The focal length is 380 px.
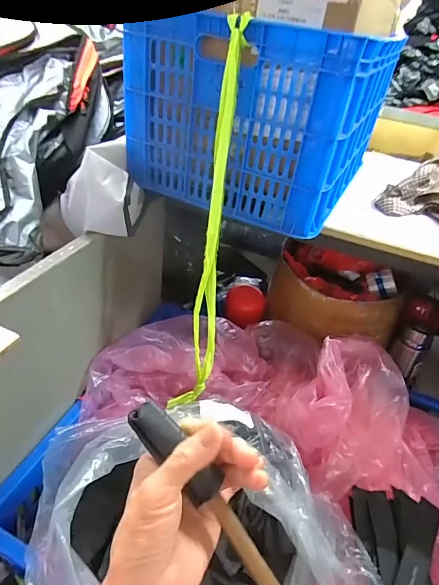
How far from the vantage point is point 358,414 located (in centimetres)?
77.5

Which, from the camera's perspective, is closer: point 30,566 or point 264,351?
point 30,566

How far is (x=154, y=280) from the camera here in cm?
93.8

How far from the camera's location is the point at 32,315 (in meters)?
0.58

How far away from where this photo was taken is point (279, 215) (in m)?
0.68

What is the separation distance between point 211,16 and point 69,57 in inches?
17.13

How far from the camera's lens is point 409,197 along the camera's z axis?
862 millimetres

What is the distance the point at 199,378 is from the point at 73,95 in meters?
0.65

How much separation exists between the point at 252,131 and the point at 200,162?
0.12 meters

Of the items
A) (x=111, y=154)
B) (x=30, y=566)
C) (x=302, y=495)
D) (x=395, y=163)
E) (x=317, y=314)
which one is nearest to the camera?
(x=30, y=566)

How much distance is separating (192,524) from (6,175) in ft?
2.10

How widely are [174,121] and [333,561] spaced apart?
2.437 feet

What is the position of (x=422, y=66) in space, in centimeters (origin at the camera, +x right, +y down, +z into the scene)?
(102.4, -114.2, 193.1)

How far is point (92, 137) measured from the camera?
79.7 centimetres

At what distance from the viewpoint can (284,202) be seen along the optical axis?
664 mm

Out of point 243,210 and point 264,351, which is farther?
point 264,351

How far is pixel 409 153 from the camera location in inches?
83.09

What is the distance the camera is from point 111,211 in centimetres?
65.2

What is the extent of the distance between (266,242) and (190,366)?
0.75 m

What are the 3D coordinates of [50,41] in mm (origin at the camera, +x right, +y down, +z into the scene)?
(-370, -550, 836)

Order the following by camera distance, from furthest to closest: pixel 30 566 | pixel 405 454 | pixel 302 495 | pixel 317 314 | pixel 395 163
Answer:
pixel 395 163 → pixel 317 314 → pixel 405 454 → pixel 302 495 → pixel 30 566

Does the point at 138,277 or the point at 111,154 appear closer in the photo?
the point at 111,154

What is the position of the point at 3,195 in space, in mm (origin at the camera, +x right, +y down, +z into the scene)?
(-362, -162, 639)
